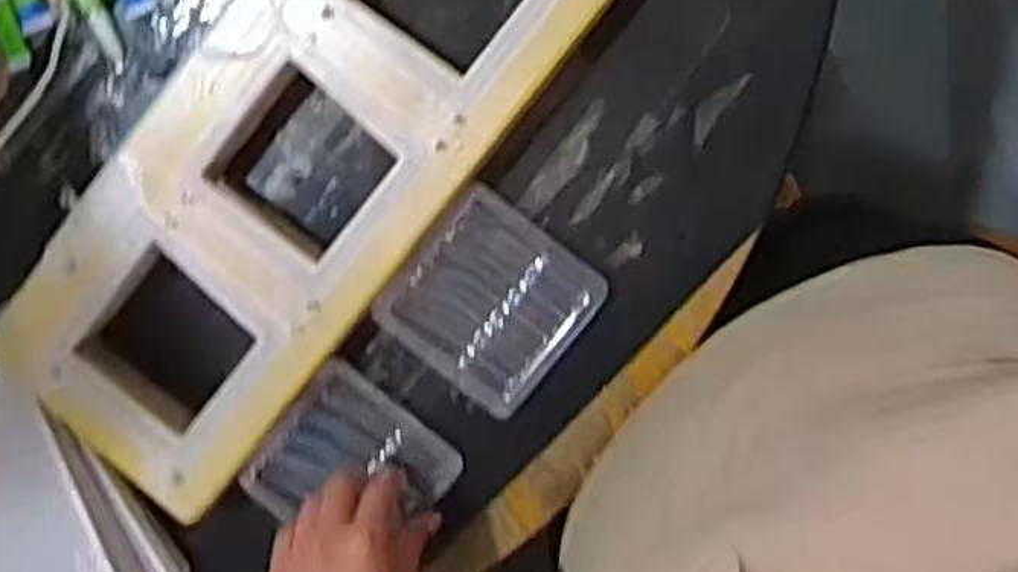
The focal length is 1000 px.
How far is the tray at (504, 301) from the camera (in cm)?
58.5
